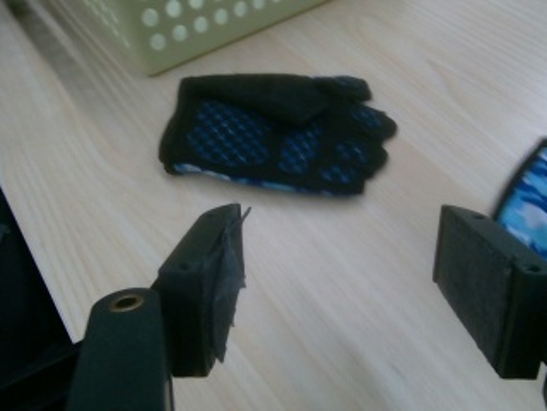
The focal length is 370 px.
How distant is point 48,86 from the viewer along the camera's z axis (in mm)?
248

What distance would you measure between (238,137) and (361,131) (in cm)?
6.8

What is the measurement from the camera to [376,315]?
0.514 ft

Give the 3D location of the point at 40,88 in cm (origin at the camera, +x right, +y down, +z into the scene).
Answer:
(-14.6, -7.4, 24.7)

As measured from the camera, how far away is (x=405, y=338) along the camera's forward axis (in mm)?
151

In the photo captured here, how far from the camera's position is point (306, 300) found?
16.2cm

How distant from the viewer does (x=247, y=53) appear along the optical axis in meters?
0.259

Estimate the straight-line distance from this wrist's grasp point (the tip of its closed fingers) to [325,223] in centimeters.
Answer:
7.3

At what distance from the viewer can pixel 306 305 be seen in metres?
0.161

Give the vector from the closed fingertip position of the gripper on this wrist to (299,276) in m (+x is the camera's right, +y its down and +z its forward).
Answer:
(-0.006, 0.026, 0.057)

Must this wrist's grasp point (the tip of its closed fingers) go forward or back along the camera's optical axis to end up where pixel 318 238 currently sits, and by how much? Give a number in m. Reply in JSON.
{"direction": "forward", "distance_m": 0.068}

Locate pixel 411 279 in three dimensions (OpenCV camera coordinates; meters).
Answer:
(0.063, 0.034, 0.165)

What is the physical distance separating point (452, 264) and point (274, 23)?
240 mm

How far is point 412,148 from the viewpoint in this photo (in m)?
0.207

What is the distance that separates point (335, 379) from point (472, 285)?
8.3cm

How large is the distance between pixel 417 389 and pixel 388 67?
198 millimetres

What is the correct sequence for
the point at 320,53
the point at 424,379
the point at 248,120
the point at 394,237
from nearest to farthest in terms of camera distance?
the point at 424,379, the point at 394,237, the point at 248,120, the point at 320,53

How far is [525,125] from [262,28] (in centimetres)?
18.9

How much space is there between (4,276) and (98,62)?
0.573 ft

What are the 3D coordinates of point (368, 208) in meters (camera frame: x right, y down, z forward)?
(0.049, 0.001, 0.187)

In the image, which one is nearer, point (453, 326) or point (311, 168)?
point (453, 326)

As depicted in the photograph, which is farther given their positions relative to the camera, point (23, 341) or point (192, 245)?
point (23, 341)

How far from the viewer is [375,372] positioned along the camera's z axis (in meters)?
0.145

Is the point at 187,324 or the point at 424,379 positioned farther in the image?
the point at 424,379

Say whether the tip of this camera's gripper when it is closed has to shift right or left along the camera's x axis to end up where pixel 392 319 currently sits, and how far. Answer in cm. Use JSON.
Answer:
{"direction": "right", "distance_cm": 3.3}

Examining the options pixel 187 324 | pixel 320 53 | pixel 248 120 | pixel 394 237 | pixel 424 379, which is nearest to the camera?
pixel 187 324

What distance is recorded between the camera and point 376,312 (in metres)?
0.158
